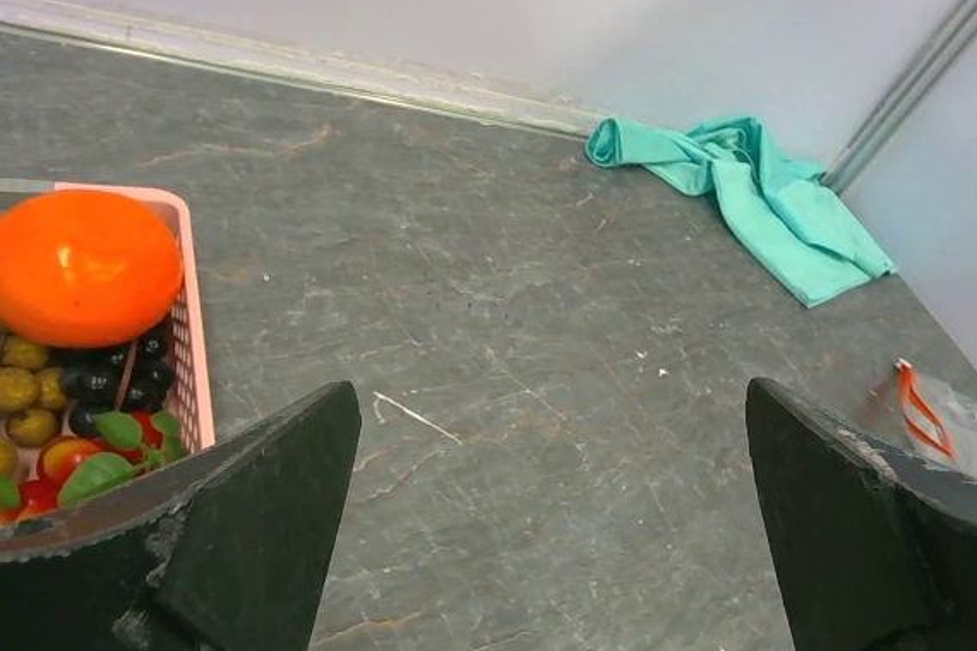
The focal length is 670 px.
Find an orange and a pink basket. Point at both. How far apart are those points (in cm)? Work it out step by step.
Orange: pixel (89, 257), depth ≈ 31.4 cm
Pink basket: pixel (189, 401), depth ≈ 34.0 cm
Gap across the image ≈ 7.9 cm
Depth gap = 34.0 − 31.4 = 2.6 cm
Straight-line distance = √(gap across the image² + depth gap²) = √(7.9² + 2.6²) = 8.3 cm
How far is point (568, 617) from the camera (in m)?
0.403
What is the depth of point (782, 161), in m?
0.952
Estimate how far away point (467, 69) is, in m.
0.760
